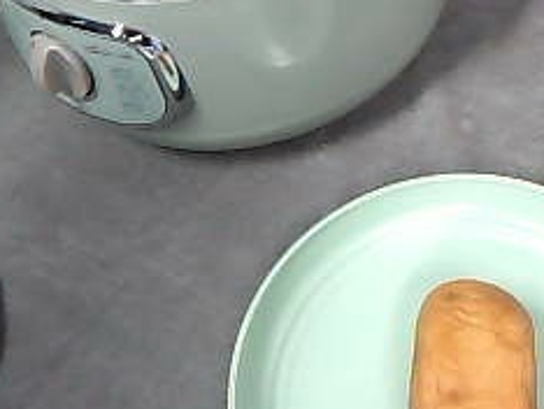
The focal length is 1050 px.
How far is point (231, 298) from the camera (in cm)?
51.5
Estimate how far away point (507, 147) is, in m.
0.552
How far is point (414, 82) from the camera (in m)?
0.590
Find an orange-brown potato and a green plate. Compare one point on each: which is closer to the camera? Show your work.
Orange-brown potato: pixel (473, 389), depth ~ 41.3 cm
Green plate: pixel (317, 384), depth ~ 47.1 cm
Depths: 41.3 < 47.1
Closer to the camera: orange-brown potato
